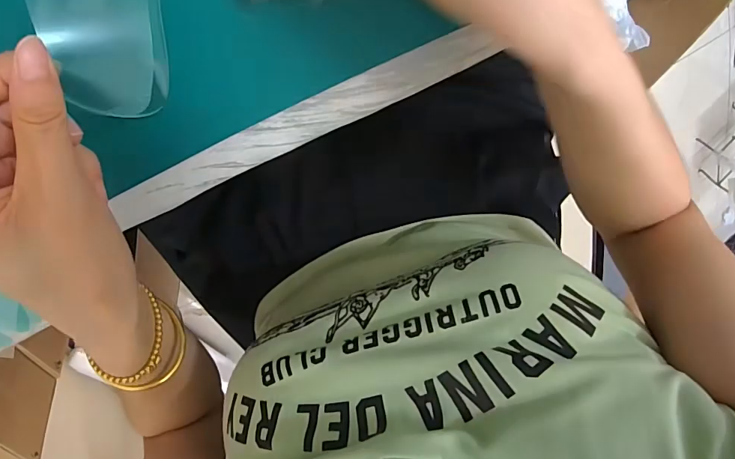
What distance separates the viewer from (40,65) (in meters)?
0.115

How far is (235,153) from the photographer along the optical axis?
0.715 feet

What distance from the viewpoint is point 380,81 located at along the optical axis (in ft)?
0.704

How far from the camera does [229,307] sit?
39.4 centimetres

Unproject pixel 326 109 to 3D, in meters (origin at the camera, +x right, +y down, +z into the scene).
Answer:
(-0.020, -0.057, 0.215)

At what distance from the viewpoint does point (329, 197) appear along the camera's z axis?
1.076ft

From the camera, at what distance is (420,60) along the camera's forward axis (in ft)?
0.698

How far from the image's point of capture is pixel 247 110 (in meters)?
0.208

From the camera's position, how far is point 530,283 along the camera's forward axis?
7.94 inches

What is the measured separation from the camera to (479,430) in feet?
0.544
